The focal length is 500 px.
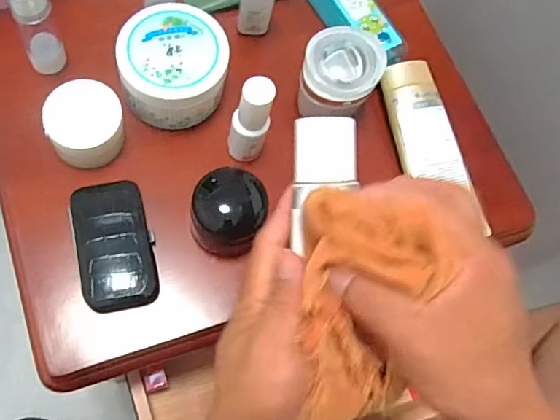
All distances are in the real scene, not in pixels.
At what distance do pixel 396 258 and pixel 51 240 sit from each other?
286 mm

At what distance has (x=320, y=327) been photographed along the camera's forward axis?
295mm

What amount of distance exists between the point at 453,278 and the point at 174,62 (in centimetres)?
27.8

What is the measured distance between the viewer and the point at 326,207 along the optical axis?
28.2cm

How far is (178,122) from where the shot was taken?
44.4cm

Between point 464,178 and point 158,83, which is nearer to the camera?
point 158,83

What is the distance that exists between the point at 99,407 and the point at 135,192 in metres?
0.603

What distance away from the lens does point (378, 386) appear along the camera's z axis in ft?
1.040

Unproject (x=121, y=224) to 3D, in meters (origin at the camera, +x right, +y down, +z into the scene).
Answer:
(-0.133, 0.012, 0.403)

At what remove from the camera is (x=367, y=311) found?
0.282 metres

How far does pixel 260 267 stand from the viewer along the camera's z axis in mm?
320

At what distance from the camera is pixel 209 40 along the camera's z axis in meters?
0.435

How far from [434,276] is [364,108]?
262mm

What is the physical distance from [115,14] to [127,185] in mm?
211

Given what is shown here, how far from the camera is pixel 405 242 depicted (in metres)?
0.280

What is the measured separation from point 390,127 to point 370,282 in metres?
0.248

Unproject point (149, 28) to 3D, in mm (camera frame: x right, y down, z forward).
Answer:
(-113, -156, 427)

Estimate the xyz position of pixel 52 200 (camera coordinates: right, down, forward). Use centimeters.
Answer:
(-19.8, -0.8, 41.0)

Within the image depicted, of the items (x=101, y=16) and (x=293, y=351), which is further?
(x=101, y=16)

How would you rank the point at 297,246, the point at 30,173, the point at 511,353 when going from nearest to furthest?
the point at 511,353 < the point at 297,246 < the point at 30,173

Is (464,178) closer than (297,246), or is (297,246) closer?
(297,246)

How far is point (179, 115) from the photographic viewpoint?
435 millimetres

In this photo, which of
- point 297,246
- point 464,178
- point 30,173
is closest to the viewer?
point 297,246
